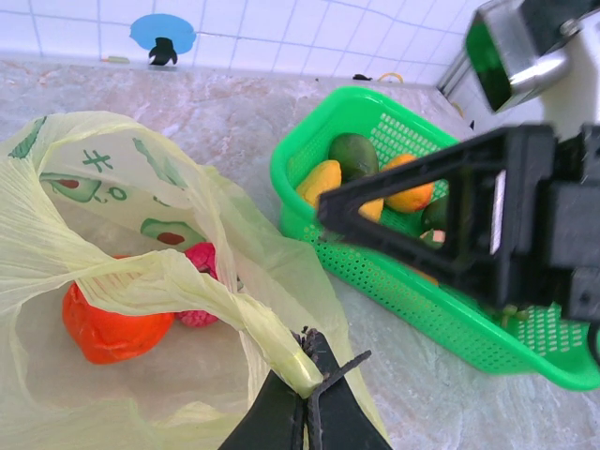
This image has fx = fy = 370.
[request] quick q: pixel <349, 180> farther from cam than pixel <598, 263>?
(1) No
(2) Yes
[reply] (2) Yes
[request] Determine whether pixel <558, 213> is located at a distance greater than 3.1 inches from the camera.
(1) No
(2) Yes
[reply] (2) Yes
[request] Of pixel <398, 15> and pixel <339, 163>, which has the smaller depth?
(1) pixel <398, 15>
(2) pixel <339, 163>
[reply] (2) pixel <339, 163>
